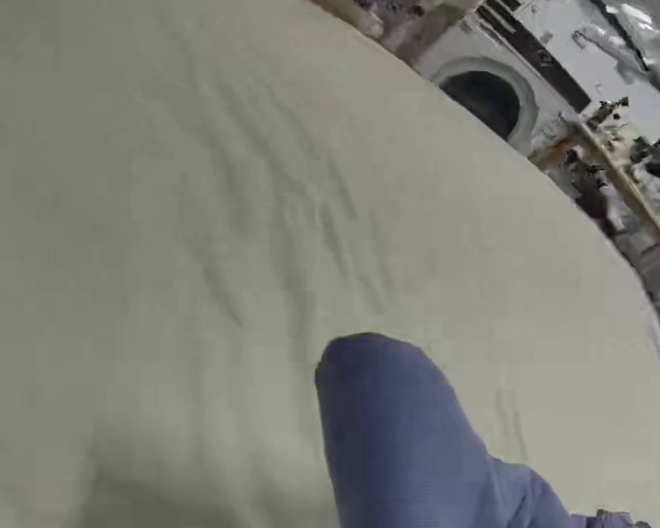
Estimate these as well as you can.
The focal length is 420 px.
Query: So how far away from us is point (138, 132) in this picture?
[1] 465 mm [2] 289 mm
Result: 2
Query: what is distance of point (231, 515) to the camera
[1] 318 mm [2] 163 mm
Result: 2
Query: Depth order question: does point (222, 90) come after point (519, 414) going away from the camera?
[1] No [2] Yes
Result: 2
Query: depth of point (649, 168)
[1] 1489 mm [2] 2330 mm [3] 952 mm [4] 3645 mm
Result: 4
Query: When you look at this picture and think about how far things are from the camera, which would you say is nearer, point (375, 18) or point (651, 495)?
[1] point (375, 18) [2] point (651, 495)
Result: 2
Query: I'd like to know the distance between point (519, 414) and point (649, 168).
[1] 4754 mm [2] 18615 mm [3] 9407 mm
Result: 1
Query: how far apart point (651, 495) and point (138, 132)
[1] 697 mm [2] 122 mm [3] 218 mm [4] 390 mm
Result: 1
